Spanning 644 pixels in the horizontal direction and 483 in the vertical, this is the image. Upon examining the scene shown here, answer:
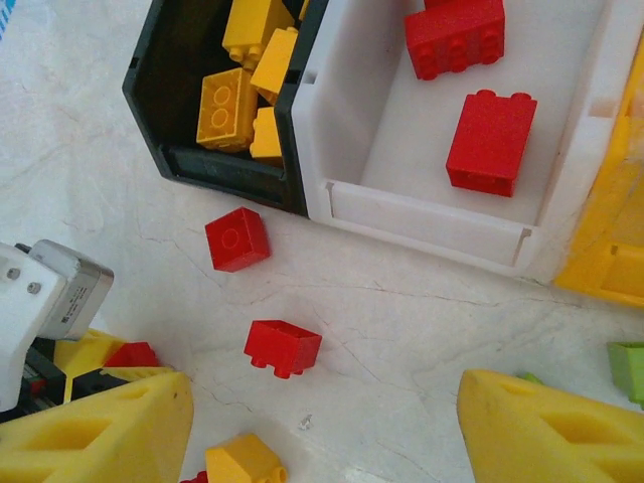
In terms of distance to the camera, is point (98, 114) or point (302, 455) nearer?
point (302, 455)

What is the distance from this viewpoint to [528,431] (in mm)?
63

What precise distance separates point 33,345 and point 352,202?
203mm

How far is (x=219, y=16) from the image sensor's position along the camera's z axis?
0.880 feet

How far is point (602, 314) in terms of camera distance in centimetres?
18.3

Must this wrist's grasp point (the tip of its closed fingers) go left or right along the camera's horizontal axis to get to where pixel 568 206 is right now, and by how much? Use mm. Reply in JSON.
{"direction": "right", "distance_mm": 88}

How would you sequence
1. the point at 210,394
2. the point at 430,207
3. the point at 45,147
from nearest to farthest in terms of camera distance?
1. the point at 430,207
2. the point at 210,394
3. the point at 45,147

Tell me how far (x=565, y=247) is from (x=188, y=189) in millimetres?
250

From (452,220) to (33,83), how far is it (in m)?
0.47

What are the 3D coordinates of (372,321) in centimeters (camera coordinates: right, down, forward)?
(3.2, 4.5, 22.7)

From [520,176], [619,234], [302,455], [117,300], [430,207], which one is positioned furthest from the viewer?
[117,300]

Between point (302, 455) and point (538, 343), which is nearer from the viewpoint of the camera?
point (538, 343)

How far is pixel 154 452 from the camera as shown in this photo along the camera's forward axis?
2.93 inches

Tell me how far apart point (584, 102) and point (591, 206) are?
0.04 metres

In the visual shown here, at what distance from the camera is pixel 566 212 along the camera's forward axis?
0.14 meters

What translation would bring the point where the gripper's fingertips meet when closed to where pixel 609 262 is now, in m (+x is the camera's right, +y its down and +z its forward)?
(0.108, -0.028, 0.053)

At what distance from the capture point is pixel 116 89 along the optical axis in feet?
1.18

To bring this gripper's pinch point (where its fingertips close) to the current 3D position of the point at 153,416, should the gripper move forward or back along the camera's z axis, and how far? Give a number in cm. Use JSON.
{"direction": "back", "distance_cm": 1.9}

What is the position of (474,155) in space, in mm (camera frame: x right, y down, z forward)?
(74, -41, 185)

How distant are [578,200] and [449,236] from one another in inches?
2.14

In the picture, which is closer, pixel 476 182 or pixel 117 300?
pixel 476 182

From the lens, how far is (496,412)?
0.07 metres

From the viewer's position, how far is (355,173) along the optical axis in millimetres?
231

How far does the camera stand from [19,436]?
0.209 ft

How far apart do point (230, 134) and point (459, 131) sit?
137 millimetres

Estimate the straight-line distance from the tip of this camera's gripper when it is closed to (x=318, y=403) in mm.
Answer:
151

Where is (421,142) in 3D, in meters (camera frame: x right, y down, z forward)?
(0.060, -0.058, 0.229)
